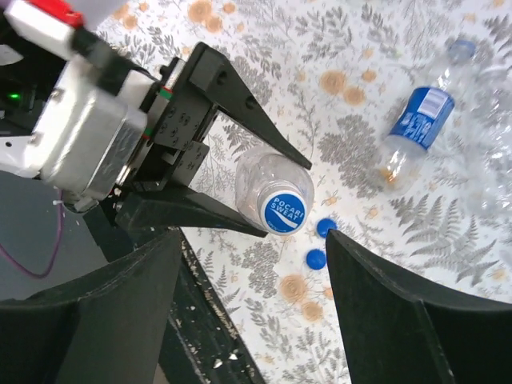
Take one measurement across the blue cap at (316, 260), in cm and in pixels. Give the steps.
True size ≈ 3.0 cm
Edge pixels: (316, 249), (316, 270)
Size in pixels = 270 - 249 = 21 px
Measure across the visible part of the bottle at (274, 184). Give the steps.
True size ≈ 5.7 cm
Edge pixels: (257, 227), (285, 158)
Size in pixels = √((285 - 257)² + (227 - 158)²) = 74 px
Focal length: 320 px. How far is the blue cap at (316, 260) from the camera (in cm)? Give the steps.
Distance = focal length · true size / size in pixels = 320 · 3.0 / 21 = 45.7 cm
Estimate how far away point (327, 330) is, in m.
0.454
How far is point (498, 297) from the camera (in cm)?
41.3
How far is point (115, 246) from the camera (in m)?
0.543
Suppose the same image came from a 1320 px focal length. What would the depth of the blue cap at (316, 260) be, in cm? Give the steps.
Distance = focal length · true size / size in pixels = 1320 · 3.0 / 21 = 188.6 cm
